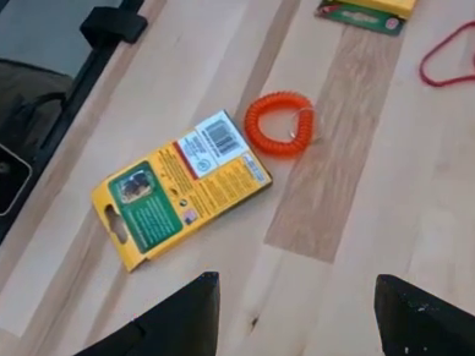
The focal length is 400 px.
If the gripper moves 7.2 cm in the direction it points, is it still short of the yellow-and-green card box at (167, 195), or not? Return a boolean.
True
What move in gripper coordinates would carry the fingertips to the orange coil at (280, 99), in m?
0.003 to the right, 0.037 up and 0.208 forward
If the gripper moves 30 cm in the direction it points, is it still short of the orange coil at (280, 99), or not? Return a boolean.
False
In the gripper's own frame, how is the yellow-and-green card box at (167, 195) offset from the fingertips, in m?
0.075 to the left, 0.023 down and 0.163 forward
